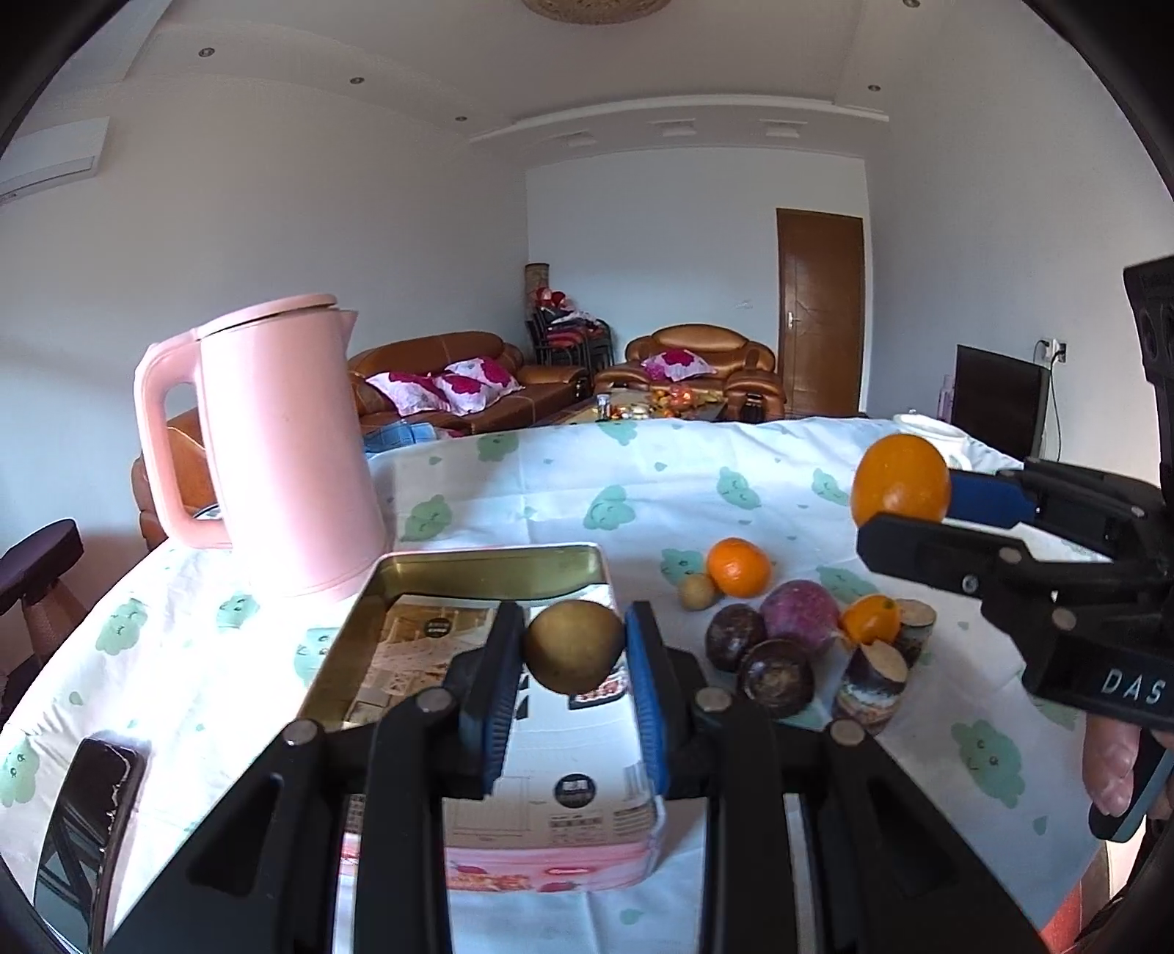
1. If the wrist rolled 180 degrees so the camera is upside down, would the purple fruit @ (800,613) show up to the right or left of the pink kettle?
left
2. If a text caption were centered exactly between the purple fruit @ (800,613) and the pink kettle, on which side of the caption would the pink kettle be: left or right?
left
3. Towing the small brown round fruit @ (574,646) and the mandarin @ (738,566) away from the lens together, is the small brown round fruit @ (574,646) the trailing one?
yes
